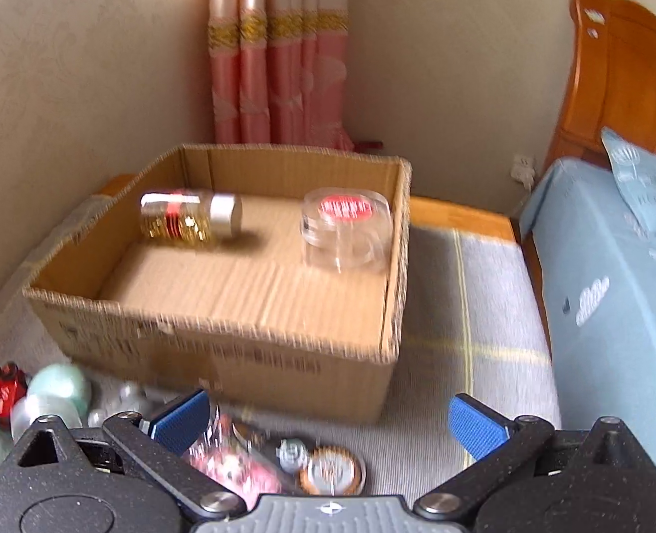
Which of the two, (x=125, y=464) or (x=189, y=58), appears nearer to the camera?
(x=125, y=464)

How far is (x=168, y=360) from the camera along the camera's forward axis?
0.207 metres

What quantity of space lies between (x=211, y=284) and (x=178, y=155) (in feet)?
0.600

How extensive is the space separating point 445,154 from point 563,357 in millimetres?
864

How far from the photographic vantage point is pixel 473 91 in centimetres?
113.4

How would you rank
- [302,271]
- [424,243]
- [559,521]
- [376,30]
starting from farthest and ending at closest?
[376,30] > [424,243] > [302,271] > [559,521]

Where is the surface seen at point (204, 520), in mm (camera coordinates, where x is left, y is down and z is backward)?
(21, 42, -50)

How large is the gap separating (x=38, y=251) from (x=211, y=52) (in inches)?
18.72

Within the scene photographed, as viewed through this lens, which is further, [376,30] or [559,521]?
[376,30]

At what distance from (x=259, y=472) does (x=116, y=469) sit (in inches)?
4.67

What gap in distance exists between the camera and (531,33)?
0.932 metres

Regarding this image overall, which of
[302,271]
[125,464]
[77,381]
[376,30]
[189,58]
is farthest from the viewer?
[376,30]

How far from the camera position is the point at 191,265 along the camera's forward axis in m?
0.309

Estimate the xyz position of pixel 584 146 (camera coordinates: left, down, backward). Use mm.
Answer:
(-807, -409, -941)

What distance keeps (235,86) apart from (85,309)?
1.947 feet

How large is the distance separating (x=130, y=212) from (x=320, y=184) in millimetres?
196

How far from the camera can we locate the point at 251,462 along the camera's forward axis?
0.181m

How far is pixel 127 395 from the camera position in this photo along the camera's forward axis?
0.191 m

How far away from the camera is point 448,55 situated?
1.079 metres

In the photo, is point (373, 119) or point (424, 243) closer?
point (424, 243)

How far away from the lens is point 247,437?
0.205m

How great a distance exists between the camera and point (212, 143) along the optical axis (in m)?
0.792

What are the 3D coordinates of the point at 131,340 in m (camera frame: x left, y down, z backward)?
(0.120, 0.042, -0.202)
